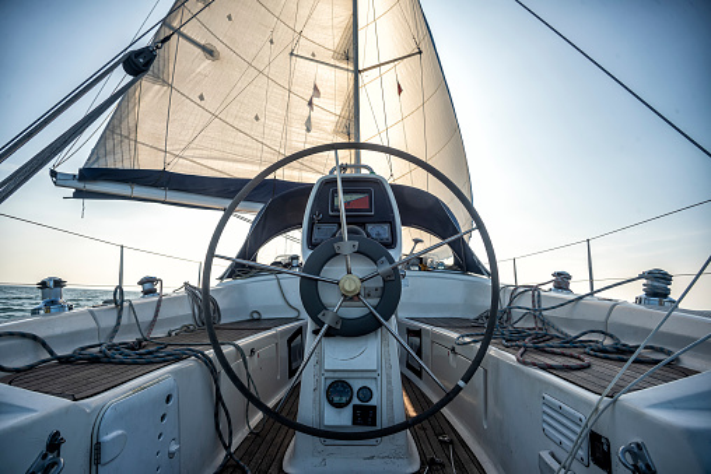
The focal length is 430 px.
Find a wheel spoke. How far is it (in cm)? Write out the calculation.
Position in the image: (342, 211)
Edge pixels: (335, 150), (349, 273)
Apparent size = sqrt((349 - 335)**2 + (273 - 150)**2) = 124 px
Physical size ~ 36.1 cm
Depth = focal length * physical size / apparent size = 430 * 36.1 / 124 = 125.2 cm
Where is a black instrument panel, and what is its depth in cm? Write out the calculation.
Position in the image: (357, 211)
Edge pixels: (310, 211), (393, 211)
Apparent size = 393 - 310 = 83 px
Physical size ~ 36.8 cm
Depth = focal length * physical size / apparent size = 430 * 36.8 / 83 = 190.7 cm
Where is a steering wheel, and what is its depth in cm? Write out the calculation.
Position in the image: (339, 283)
Edge pixels: (294, 154), (406, 428)
Apparent size = sqrt((406 - 294)**2 + (428 - 154)**2) = 296 px
Physical size ~ 88.6 cm
Depth = focal length * physical size / apparent size = 430 * 88.6 / 296 = 128.7 cm
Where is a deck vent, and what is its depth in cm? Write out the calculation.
Position in the image: (564, 427)
Edge pixels: (543, 395), (588, 464)
Apparent size = sqrt((588 - 543)**2 + (464 - 395)**2) = 82 px
Physical size ~ 20.9 cm
Depth = focal length * physical size / apparent size = 430 * 20.9 / 82 = 109.6 cm
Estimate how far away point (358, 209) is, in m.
1.893
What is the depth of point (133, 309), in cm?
191.4
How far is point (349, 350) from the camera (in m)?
1.459
